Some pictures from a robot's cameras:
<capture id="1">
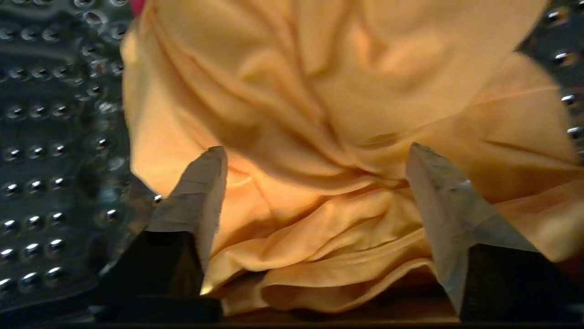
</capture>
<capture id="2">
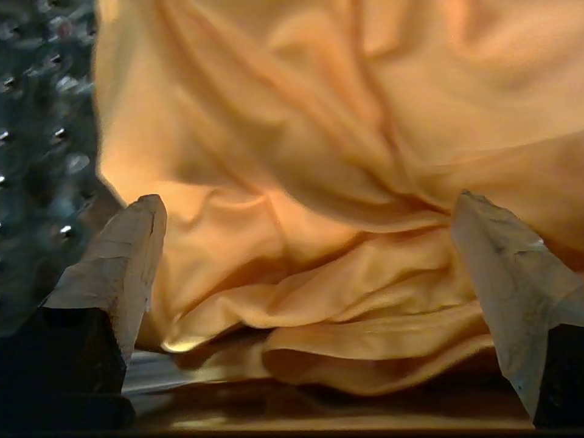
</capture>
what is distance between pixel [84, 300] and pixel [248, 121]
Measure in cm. 9 cm.
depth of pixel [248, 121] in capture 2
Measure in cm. 14 cm.
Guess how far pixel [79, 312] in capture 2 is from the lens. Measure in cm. 7 cm.
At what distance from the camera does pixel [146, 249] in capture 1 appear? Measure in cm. 7 cm.
